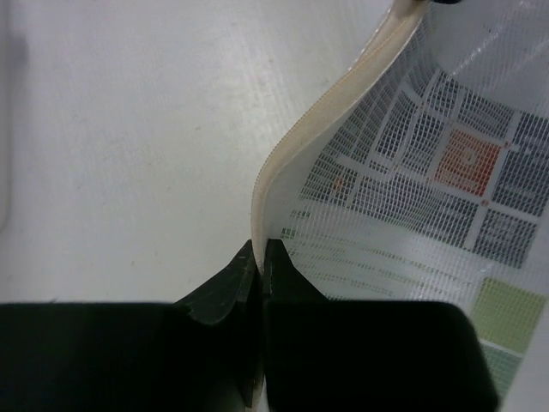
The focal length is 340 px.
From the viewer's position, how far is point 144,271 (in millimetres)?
221

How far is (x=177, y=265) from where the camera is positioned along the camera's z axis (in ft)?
0.720

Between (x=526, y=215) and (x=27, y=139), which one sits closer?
(x=526, y=215)

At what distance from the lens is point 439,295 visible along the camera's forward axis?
7.97 inches

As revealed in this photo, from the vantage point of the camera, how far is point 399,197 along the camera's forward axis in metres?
0.200

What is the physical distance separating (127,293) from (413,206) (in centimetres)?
19.2

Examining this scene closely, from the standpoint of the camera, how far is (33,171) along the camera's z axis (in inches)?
8.90

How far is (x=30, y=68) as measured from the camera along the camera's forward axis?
224 millimetres

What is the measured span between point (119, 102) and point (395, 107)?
176 millimetres

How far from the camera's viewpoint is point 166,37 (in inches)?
8.53

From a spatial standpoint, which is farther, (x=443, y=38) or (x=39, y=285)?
(x=39, y=285)

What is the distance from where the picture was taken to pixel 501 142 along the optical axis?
197 mm

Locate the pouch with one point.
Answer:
(420, 163)

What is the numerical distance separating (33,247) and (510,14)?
0.337 meters

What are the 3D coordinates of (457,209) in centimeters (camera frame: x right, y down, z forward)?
(10.9, -0.1, 20.1)

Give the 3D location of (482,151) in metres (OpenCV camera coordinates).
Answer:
(0.123, -0.035, 0.198)

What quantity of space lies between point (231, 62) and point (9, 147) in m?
0.159

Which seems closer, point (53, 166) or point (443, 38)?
point (443, 38)
